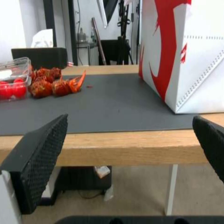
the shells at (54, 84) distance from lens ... 35.9 cm
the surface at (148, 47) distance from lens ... 36.4 cm
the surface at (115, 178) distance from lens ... 132.2 cm
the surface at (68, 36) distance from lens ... 127.7 cm
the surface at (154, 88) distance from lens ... 37.4 cm
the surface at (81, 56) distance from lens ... 182.5 cm
